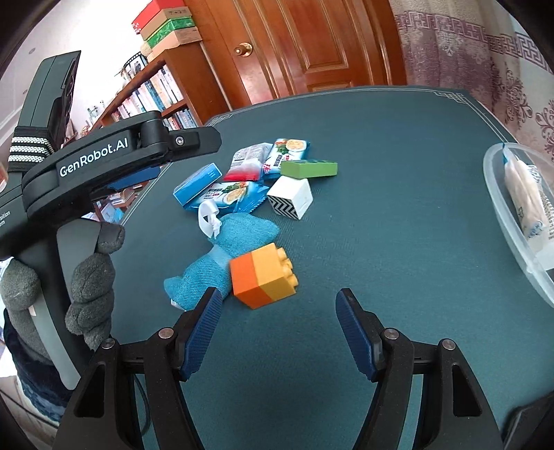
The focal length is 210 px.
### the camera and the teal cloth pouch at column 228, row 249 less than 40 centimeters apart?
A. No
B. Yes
B.

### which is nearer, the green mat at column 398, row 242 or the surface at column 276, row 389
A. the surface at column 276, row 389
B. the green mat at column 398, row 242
A.

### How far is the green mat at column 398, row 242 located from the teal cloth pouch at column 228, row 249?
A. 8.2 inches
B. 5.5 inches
B.

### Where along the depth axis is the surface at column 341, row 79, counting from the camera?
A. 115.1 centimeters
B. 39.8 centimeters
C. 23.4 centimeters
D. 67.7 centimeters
D.

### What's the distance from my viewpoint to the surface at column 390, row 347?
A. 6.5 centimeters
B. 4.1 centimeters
A.

